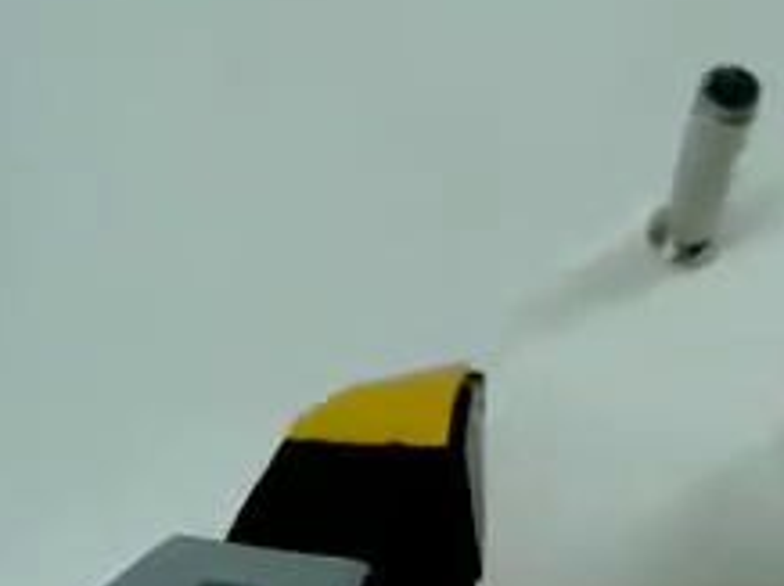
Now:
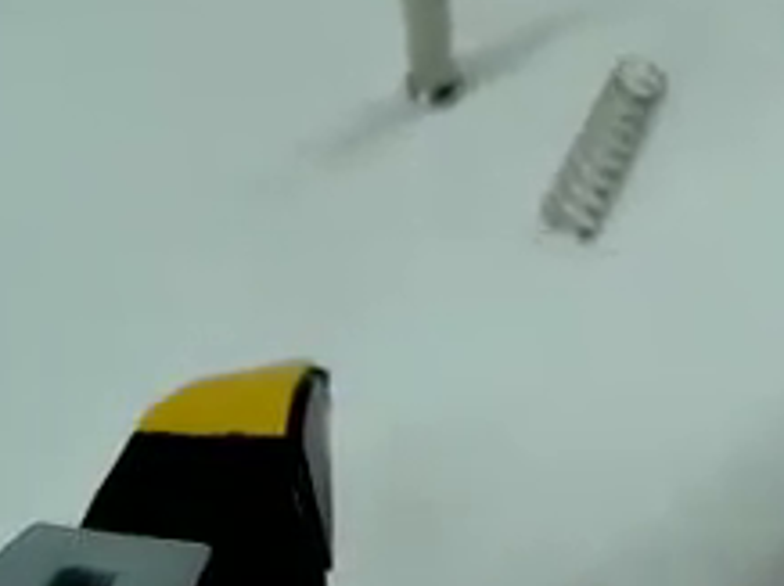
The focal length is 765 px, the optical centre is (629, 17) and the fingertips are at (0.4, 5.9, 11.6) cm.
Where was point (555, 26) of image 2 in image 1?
out of view
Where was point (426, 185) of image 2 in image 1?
[668, 363]
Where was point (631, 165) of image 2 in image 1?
out of view
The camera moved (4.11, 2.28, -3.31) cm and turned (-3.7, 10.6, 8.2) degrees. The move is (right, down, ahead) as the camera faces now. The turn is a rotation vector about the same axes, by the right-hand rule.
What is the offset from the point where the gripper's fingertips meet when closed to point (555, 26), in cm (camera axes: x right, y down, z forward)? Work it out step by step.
Match in image 1: out of view, so can't triangulate
Depth ~ 23.4 cm
Right of the camera = (x - centre x) * depth / focal length = (555 - 629) * 23.4 / 765 = -2.3 cm
Down from the camera = (y - centre y) * depth / focal length = (26 - 17) * 23.4 / 765 = 0.3 cm
From the fingertips = (right, down, depth) - fingertips = (-2.3, 0.3, 23.4) - (0.4, 5.9, 11.6) = (-2.7, -5.6, 11.8) cm
Would the fingertips close on that exact spot? no
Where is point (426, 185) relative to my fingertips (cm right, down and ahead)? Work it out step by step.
Match in image 1: (668, 363)
Lens distortion: too large to triangulate
Depth ~ 19.0 cm
Right of the camera ~ -5.3 cm
Down from the camera ~ 4.3 cm
From the fingertips = (right, down, depth) - fingertips = (-5.3, 4.3, 19.0) - (0.4, 5.9, 11.6) = (-5.7, -1.6, 7.4) cm
Would the fingertips close on that exact spot? no
